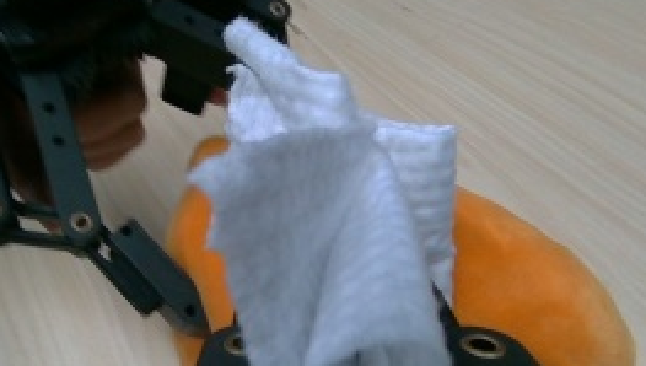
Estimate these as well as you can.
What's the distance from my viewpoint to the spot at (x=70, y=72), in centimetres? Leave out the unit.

15.4

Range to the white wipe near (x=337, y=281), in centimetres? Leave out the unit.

6.4

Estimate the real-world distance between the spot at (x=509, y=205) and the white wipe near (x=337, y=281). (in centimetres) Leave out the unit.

23.8

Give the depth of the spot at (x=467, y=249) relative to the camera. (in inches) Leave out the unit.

4.9

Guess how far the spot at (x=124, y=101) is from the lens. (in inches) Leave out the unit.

7.5

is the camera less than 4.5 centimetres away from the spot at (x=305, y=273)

No.

